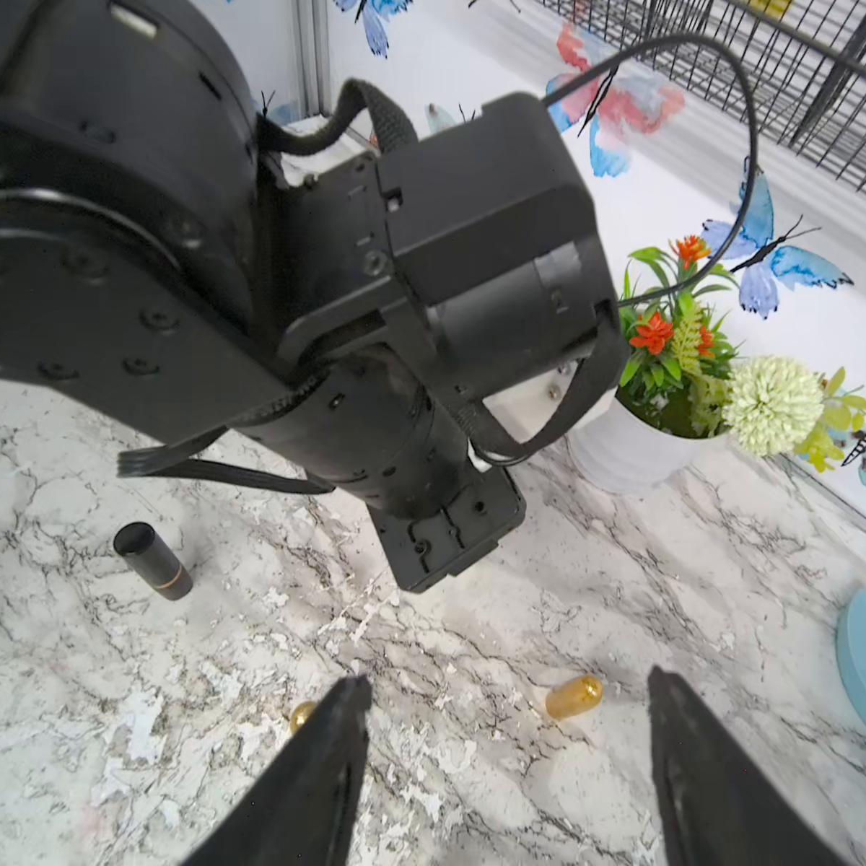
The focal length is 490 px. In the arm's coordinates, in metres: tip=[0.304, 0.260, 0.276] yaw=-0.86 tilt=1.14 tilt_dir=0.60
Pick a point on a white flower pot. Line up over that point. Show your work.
White flower pot: pixel (624, 455)
Spot straight below the gripper: (398, 792)
Gap right in the image ≈ 0.145 m
Gap up in the image ≈ 0.202 m
Image right, in the arm's axes = (cos(yaw), sin(yaw)) = (cos(-0.86), sin(-0.86)) = (0.652, -0.758)
Image up, in the arm's axes = (-sin(yaw), cos(yaw)) = (0.758, 0.652)
Move = gap right · image right + gap up · image up = 0.145 · (0.652, -0.758) + 0.202 · (0.758, 0.652) = (0.248, 0.022) m
Goal = tip + move = (0.304, 0.260) + (0.248, 0.022) = (0.552, 0.282) m
Length of the move = √(0.248² + 0.022²) = 0.249 m
Lined up to begin with (within 0.02 m)? 0.249 ≥ 0.02, so no
